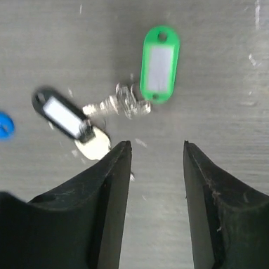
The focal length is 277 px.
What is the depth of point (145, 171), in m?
0.213
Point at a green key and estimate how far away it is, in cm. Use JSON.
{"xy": [159, 64], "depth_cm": 17.5}
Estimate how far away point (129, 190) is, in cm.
22.1
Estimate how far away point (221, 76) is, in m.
0.178
